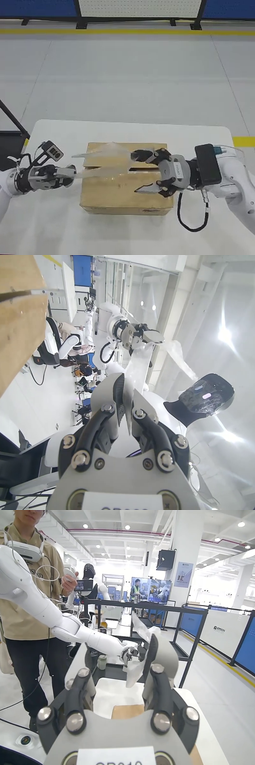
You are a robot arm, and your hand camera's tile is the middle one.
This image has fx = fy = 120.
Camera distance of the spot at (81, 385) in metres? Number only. 4.9
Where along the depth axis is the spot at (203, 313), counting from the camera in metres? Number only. 3.8
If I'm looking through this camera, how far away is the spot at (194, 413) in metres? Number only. 0.5
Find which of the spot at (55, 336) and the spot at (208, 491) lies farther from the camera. spot at (208, 491)
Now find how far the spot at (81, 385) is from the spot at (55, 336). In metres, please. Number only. 3.3
